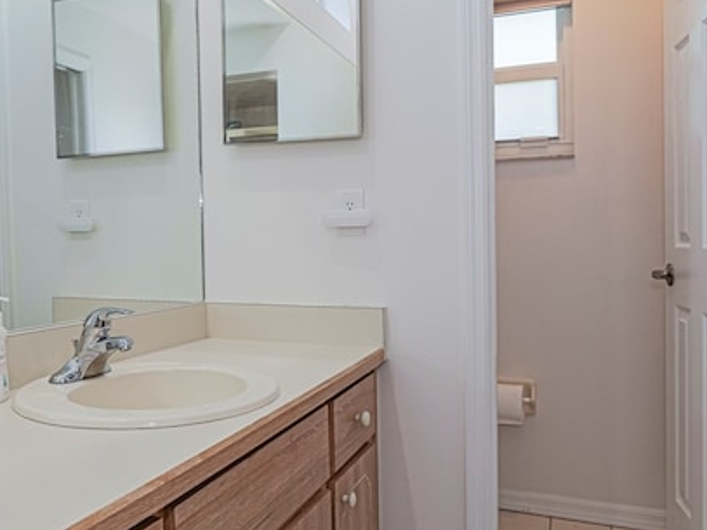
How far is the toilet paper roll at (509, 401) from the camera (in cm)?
231.1
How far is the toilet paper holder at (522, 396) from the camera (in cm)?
239.3
